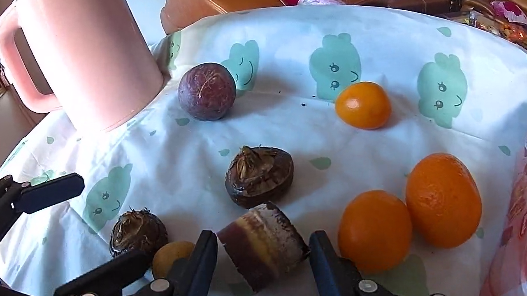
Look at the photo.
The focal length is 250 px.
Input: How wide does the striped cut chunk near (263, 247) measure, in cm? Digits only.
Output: 3.0
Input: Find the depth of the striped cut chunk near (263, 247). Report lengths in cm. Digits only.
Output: 9.8
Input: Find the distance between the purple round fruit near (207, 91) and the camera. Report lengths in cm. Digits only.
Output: 18.2
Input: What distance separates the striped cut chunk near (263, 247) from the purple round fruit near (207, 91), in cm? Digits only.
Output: 13.1
